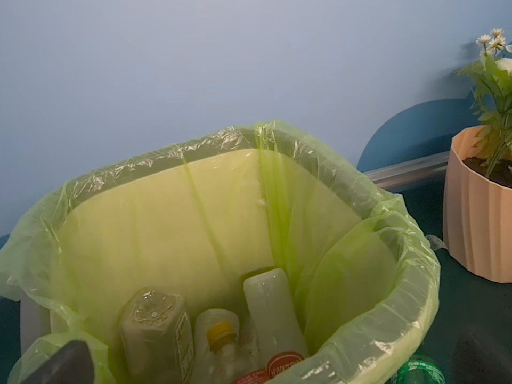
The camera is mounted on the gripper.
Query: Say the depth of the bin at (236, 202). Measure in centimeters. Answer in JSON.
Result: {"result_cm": 39}
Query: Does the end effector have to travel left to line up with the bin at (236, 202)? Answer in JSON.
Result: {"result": true}
